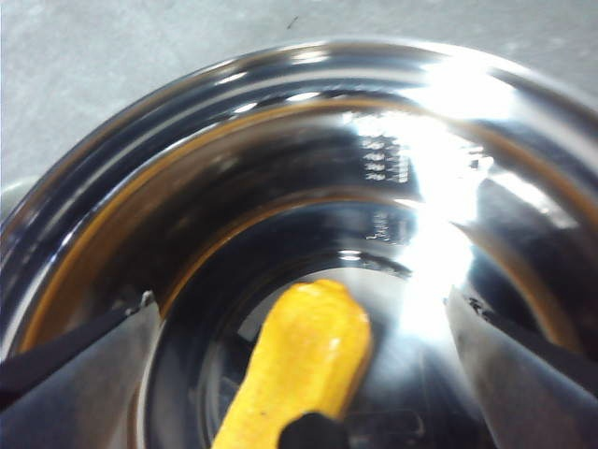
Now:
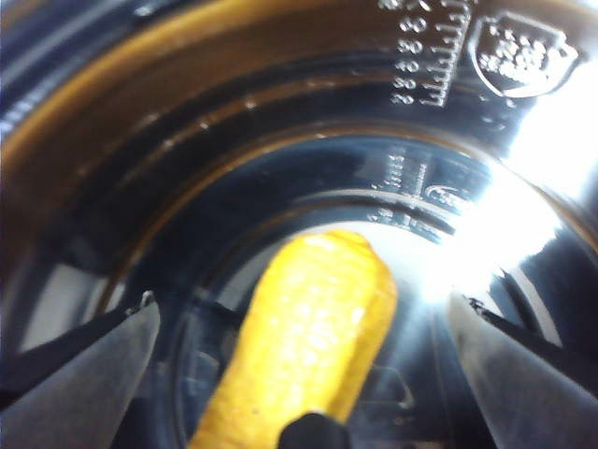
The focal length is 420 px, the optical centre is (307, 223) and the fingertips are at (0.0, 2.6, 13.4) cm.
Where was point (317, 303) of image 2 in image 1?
[305, 334]
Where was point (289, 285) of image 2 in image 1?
[285, 321]
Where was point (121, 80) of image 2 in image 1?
[164, 168]
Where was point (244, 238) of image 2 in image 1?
[258, 282]
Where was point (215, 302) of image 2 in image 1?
[236, 335]
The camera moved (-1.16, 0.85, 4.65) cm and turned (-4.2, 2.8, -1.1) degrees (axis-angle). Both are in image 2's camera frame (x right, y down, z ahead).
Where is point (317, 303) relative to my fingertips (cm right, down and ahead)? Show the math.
Same point in image 1: (305, 334)
Lens distortion: small
Corrected for the turn = (305, 334) rotated by (4.2, -2.8, 1.1) degrees = (283, 302)
Disparity in x = 283 - 317 = -34 px
Pixels from centre = 283 - 307 = -24 px
Depth = (focal length · move right - pixels from centre · move ahead) / disparity = (420 · (-1.16) - (-24) · 4.65) / (-34) = (-487.2 - (-111.6)) / (-34) = -375.6 / (-34) = 11.0 cm
Right of the camera = (x - centre x) · depth / focal length = (317 - 307) · 11.0 / 420 = 0.3 cm
Down from the camera = (y - centre y) · depth / focal length = (303 - 223) · 11.0 / 420 = 2.1 cm
From the fingertips = (right, down, depth) - fingertips = (0.3, 2.1, 11.0) - (0.0, 2.6, 13.4) = (0.3, -0.5, -2.4) cm
Is that point where the fingertips would close? maybe
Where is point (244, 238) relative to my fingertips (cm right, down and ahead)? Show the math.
Same point in image 1: (258, 282)
Lens distortion: small
Corrected for the turn = (258, 282) rotated by (4.2, -2.8, 1.1) degrees = (237, 250)
Disparity in y = 250 - 238 = 12 px
Pixels from centre = 250 - 223 = 27 px
Depth = (focal length · move down - pixels from centre · move ahead) / disparity = (420 · 0.85 - 27 · 4.65) / 12 = (357 - 125.55) / 12 = 231.45 / 12 = 19.3 cm
Right of the camera = (x - centre x) · depth / focal length = (244 - 307) · 19.3 / 420 = -2.9 cm
Down from the camera = (y - centre y) · depth / focal length = (238 - 223) · 19.3 / 420 = 0.7 cm
From the fingertips = (right, down, depth) - fingertips = (-2.9, 0.7, 19.3) - (0.0, 2.6, 13.4) = (-2.9, -1.9, 5.9) cm
Is that point where the fingertips would close? no
